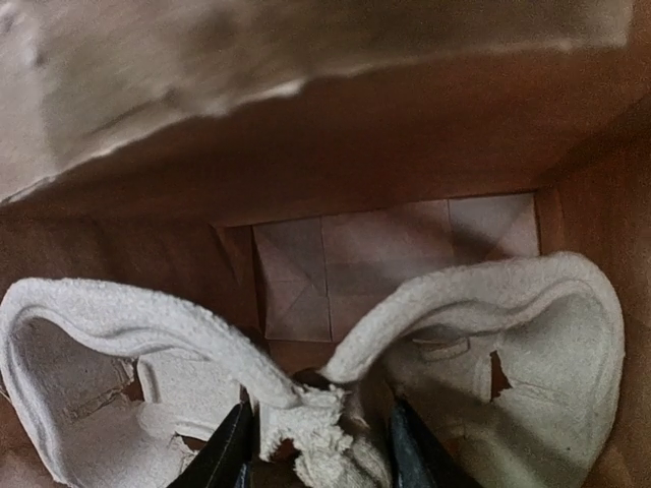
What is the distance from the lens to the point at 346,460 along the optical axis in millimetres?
64

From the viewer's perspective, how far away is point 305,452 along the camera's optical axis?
66 millimetres

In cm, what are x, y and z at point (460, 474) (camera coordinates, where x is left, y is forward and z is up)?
(-2.9, 5.7, -4.8)

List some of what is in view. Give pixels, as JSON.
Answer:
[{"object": "beige moulded-pulp cup carrier", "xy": [488, 336]}]

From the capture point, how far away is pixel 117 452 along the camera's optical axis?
0.103 meters

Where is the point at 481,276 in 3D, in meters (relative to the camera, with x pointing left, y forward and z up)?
(-0.036, 0.071, -0.008)

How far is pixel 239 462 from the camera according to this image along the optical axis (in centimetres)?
7.2

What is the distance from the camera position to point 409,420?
79 mm

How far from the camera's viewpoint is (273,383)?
67mm

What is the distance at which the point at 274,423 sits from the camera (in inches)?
2.73

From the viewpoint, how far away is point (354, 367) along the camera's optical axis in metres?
0.068
